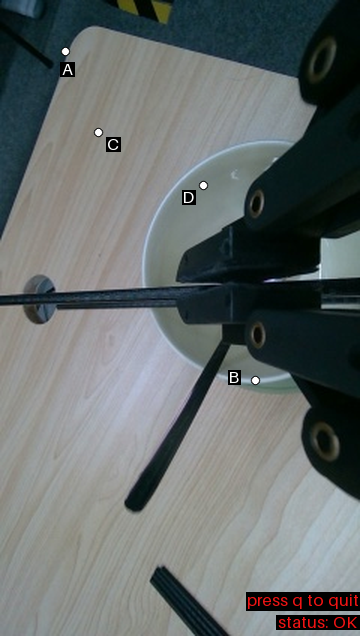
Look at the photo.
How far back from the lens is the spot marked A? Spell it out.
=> One hundred eighteen centimetres
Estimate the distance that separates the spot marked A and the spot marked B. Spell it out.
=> One hundred fifty centimetres
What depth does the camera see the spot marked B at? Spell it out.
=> Sixteen centimetres
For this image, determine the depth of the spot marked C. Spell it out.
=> Twenty-nine centimetres
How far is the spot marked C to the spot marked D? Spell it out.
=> Seventeen centimetres
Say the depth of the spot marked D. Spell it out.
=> Eighteen centimetres
